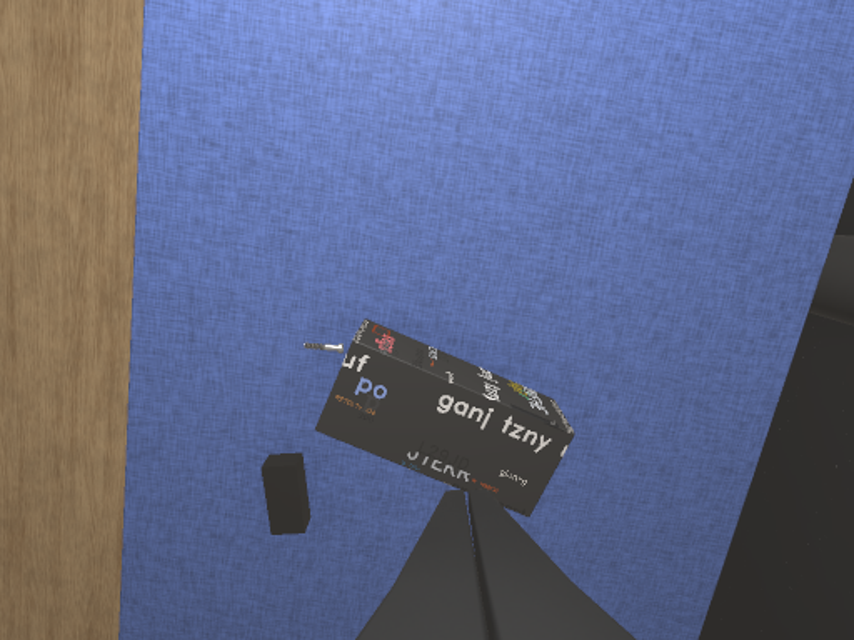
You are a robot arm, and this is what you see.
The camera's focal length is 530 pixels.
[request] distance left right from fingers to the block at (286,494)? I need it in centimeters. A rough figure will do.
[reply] left by 12 cm
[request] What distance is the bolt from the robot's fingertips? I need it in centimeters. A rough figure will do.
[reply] 30 cm
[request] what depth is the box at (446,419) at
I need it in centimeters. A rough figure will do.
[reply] 36 cm
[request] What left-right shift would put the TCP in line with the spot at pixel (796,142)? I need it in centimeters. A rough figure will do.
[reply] right by 26 cm
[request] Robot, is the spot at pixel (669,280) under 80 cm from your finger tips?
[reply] yep
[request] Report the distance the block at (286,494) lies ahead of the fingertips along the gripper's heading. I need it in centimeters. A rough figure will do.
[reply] 26 cm
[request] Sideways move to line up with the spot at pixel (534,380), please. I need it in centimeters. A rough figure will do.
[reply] right by 8 cm
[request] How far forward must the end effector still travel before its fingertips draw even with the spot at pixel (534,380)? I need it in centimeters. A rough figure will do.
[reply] 28 cm
